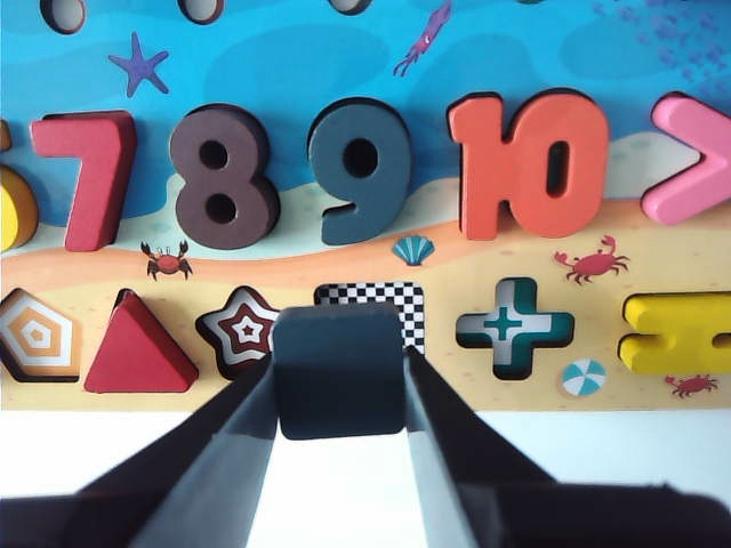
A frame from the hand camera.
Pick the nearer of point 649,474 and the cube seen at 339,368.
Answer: the cube seen at 339,368
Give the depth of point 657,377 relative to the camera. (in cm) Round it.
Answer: approx. 17 cm
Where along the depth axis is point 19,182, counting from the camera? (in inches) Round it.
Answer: approx. 6 in
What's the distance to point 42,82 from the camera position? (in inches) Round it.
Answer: approx. 6 in
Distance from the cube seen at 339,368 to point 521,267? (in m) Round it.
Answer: approx. 0.08 m
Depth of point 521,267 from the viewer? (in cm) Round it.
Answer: approx. 16 cm
